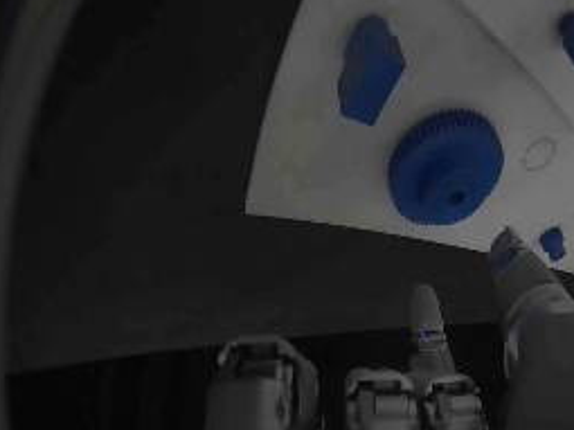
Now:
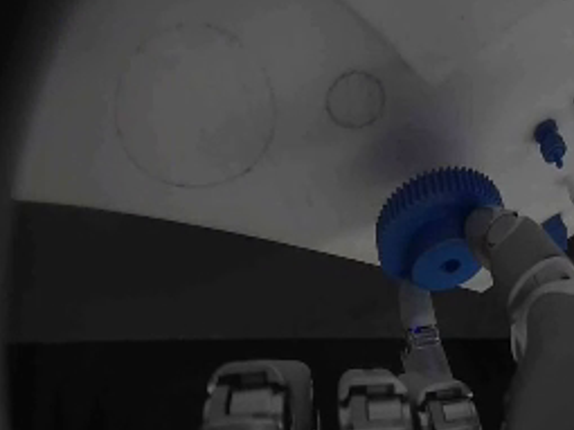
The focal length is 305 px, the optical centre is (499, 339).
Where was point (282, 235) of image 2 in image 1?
[463, 240]
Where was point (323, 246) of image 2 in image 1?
[486, 247]
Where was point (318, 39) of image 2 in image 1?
[529, 120]
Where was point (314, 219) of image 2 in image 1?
[488, 228]
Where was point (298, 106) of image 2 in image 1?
[505, 157]
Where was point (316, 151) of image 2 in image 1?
[506, 184]
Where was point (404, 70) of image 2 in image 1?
[568, 133]
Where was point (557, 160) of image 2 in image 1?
out of view
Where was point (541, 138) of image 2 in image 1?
out of view
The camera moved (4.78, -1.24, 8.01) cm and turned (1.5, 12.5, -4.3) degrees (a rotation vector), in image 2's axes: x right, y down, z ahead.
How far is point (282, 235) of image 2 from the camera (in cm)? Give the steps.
Same point in image 1: (463, 240)
Lens distortion: too large to triangulate
Depth by eye ≈ 13.9 cm
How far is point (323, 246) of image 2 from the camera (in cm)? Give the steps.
Same point in image 1: (486, 247)
Lens distortion: too large to triangulate
Depth by eye ≈ 16.6 cm
